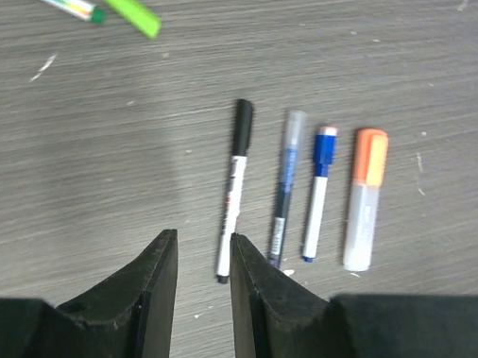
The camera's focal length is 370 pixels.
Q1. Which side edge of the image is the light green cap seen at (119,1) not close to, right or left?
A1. Right

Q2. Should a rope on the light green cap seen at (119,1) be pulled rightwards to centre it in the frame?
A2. Yes

